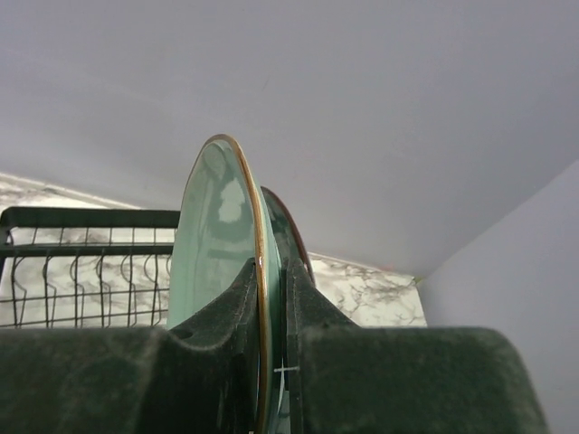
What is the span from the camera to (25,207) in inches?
20.22

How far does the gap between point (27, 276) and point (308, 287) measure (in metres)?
0.582

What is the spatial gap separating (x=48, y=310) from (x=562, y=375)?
78.9 centimetres

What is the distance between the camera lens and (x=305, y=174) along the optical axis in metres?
0.631

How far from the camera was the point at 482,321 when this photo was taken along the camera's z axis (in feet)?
2.317

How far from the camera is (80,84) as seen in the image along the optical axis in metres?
0.499

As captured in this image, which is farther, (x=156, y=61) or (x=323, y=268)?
(x=323, y=268)

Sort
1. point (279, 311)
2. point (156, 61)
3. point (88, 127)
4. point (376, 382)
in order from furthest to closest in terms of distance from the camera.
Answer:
point (88, 127)
point (156, 61)
point (279, 311)
point (376, 382)

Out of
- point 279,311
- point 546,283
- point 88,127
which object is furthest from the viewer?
point 546,283

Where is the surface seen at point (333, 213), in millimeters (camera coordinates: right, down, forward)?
(82, -12, 710)

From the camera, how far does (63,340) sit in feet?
0.110

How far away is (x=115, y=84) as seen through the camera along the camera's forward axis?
1.641 feet

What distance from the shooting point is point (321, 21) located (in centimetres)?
44.4

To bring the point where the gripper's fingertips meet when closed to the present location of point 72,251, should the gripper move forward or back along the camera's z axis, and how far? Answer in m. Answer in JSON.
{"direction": "forward", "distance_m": 0.176}

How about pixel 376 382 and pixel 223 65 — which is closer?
pixel 376 382

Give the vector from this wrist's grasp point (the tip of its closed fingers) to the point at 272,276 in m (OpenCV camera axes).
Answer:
(-0.001, -0.001, -0.031)

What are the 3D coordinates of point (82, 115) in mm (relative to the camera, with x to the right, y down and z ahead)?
(-321, -160, 537)

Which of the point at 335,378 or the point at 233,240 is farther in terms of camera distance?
the point at 233,240

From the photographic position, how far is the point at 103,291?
0.555 meters

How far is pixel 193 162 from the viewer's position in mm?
609

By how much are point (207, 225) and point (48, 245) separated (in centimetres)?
18.5

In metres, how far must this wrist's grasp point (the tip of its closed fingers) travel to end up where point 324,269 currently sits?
0.635

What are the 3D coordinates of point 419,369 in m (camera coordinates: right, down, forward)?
(0.011, 0.013, 0.031)

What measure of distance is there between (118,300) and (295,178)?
1.167 ft

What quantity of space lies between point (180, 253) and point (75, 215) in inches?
15.45

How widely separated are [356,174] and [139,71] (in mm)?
378

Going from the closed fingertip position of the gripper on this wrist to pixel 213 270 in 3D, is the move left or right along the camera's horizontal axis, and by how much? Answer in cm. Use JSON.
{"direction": "left", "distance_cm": 4.5}
